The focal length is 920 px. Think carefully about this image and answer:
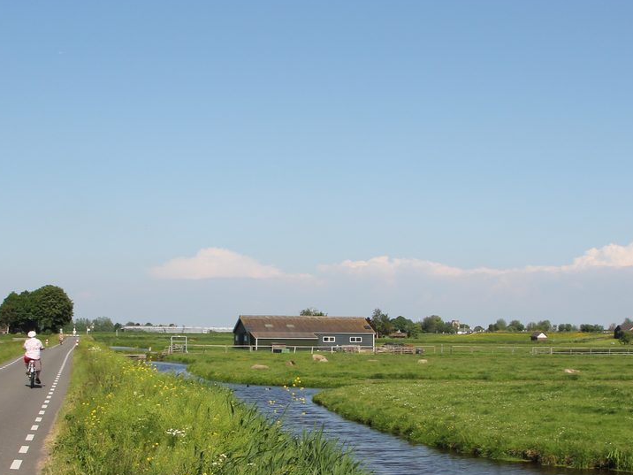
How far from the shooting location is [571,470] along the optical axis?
24381 millimetres

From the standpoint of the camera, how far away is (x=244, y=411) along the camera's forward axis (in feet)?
64.8

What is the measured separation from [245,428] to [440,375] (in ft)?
153

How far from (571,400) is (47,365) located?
3408 cm

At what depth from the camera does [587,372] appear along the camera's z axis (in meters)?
63.2

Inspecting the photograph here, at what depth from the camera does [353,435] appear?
31.1 m

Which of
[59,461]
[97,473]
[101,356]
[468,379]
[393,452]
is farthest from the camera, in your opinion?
[468,379]

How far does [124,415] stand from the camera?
55.9ft

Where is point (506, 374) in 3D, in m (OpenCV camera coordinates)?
(12.78, 9.31, 62.00)

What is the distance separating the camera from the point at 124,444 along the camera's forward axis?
1385 centimetres

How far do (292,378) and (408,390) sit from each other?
40.8 ft

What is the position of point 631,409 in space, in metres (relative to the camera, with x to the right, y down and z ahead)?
(11.96, 6.58, 34.86)

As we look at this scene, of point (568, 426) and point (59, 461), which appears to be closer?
point (59, 461)

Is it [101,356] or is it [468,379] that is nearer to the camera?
[101,356]

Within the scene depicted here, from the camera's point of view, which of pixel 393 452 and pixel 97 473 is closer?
pixel 97 473

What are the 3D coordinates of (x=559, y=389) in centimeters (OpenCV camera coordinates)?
(1210, 763, 4582)

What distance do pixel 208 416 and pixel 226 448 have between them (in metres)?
4.77

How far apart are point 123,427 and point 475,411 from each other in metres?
21.6

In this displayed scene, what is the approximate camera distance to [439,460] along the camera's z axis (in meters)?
25.5

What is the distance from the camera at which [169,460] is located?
492 inches

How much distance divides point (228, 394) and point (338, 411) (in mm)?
17003

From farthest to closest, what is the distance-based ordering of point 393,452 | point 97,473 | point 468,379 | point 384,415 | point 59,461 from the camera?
point 468,379, point 384,415, point 393,452, point 59,461, point 97,473

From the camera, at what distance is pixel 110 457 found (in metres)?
12.7
